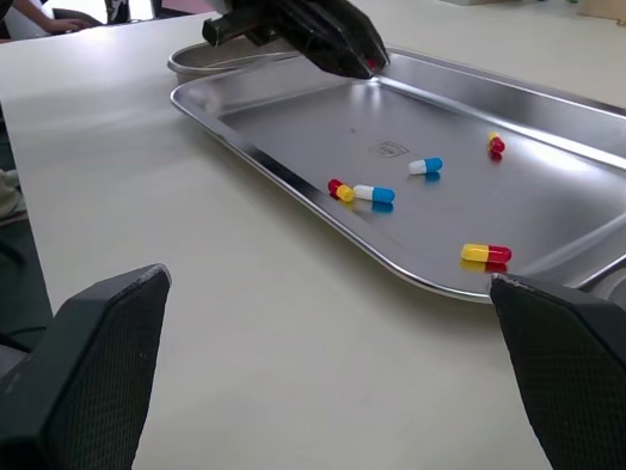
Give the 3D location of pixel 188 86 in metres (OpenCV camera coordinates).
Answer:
(-0.097, -0.114, 0.357)

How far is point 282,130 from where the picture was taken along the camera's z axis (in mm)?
341

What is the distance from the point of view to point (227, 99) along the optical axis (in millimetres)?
377

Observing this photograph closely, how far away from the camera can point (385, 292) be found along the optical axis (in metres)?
0.196

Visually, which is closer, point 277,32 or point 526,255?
point 526,255

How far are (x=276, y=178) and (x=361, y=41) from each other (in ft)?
0.337

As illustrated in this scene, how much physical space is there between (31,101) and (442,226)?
0.404 meters

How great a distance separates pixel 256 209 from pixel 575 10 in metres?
0.647

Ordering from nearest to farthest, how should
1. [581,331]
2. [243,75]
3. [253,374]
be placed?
[581,331]
[253,374]
[243,75]

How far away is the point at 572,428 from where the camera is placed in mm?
75

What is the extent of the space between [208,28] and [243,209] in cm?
10.6

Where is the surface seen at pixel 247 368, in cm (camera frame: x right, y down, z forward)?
(-2.4, 4.8, 16.4)

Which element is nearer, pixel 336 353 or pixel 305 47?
pixel 336 353

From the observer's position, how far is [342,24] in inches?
10.76

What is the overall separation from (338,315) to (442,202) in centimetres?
10.3

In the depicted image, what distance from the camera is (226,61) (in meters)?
0.491

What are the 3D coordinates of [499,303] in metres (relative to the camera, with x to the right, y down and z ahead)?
(0.040, 0.015, 0.101)

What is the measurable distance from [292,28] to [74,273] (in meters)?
0.185

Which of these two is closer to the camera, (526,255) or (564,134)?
(526,255)

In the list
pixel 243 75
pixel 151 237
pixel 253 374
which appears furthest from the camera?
pixel 243 75

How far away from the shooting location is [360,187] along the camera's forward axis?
0.255 meters

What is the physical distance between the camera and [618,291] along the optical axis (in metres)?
0.172

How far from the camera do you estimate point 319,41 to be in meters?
0.274
